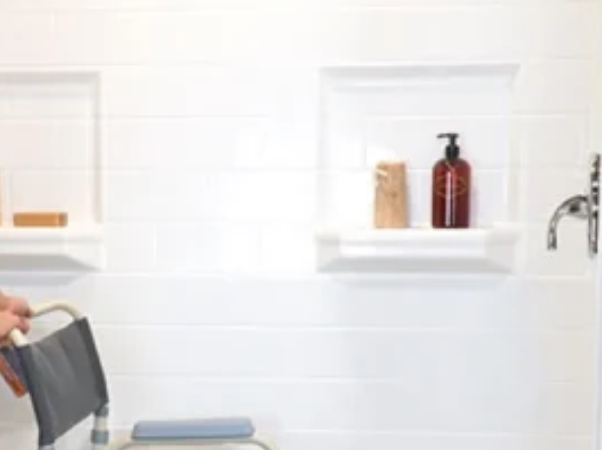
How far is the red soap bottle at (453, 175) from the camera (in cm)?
338.3
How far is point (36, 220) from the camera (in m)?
3.516
